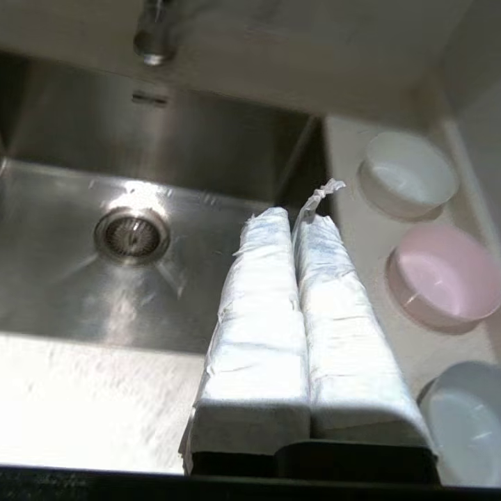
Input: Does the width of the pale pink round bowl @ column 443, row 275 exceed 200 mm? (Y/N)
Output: N
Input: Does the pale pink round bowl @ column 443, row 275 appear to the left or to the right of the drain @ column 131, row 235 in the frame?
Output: Right
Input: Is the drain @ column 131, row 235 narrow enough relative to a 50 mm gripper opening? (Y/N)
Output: N
